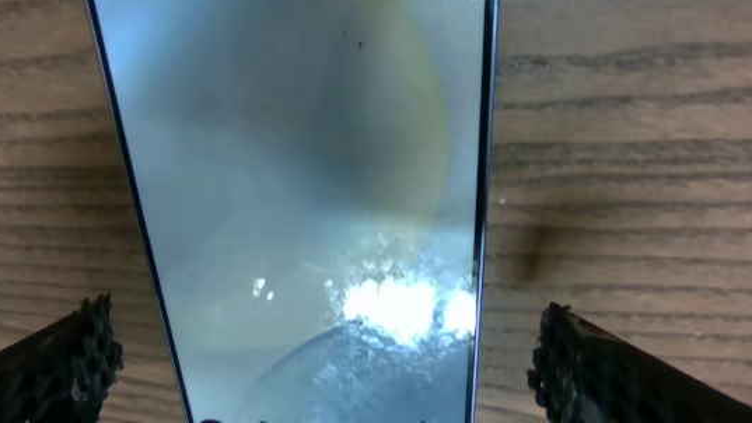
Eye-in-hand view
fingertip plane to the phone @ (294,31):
15 millimeters
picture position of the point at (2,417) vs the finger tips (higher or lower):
lower
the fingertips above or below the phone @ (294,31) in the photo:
below
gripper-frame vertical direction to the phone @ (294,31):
up
